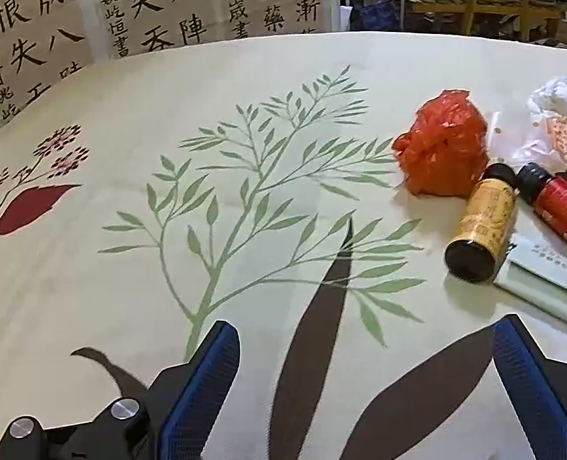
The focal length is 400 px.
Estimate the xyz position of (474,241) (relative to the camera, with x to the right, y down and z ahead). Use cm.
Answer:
(7.8, 0.5, 15.2)

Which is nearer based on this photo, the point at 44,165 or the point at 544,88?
the point at 544,88

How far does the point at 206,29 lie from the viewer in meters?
0.872

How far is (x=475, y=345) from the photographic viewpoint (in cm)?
14.0

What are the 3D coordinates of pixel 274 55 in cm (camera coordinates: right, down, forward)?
(-1.6, -18.3, 39.8)

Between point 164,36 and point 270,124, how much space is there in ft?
2.360

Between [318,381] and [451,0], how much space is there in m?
1.233

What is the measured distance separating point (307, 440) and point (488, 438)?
64 mm

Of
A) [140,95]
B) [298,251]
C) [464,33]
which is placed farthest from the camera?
[464,33]

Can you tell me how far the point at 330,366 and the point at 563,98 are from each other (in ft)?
0.738

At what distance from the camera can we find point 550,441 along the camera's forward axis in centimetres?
6.3

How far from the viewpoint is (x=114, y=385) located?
155 mm

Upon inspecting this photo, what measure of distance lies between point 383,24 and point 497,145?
132.8cm

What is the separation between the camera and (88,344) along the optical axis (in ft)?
0.565

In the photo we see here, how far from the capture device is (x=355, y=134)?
0.263 metres

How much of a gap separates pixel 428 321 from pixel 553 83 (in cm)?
19.6

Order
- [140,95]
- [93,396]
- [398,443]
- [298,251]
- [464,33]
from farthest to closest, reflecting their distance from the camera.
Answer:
[464,33], [140,95], [298,251], [93,396], [398,443]

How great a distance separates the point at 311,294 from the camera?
17.4 centimetres

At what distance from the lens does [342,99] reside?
30.3cm

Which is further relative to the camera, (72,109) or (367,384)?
(72,109)

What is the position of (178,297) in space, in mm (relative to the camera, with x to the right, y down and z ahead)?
(-51, 31, 185)

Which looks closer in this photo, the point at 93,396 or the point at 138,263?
the point at 93,396

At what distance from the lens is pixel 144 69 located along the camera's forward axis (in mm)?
443
